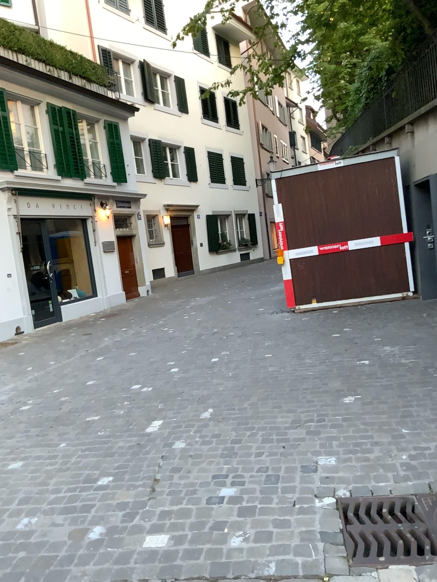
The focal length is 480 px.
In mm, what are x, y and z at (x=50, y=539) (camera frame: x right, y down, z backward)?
(-850, 1292, -2461)

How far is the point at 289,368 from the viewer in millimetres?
4938

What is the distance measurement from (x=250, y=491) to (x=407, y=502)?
31.5 inches

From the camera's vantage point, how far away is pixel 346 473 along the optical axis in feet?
8.89

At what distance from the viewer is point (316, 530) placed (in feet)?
7.37

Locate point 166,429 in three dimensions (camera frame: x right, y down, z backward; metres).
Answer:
(-0.39, 1.11, -3.72)

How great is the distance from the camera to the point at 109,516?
8.48 ft

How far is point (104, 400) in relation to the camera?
4.70m

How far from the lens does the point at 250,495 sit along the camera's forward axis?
2.59 meters

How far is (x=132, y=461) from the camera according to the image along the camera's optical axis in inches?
127

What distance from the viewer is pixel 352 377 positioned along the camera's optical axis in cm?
431

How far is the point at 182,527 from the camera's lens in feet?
7.84

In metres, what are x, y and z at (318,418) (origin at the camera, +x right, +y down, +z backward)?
(0.73, 0.97, -3.51)

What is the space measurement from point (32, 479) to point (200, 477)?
1143 millimetres

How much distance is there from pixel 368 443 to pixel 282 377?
1685 millimetres
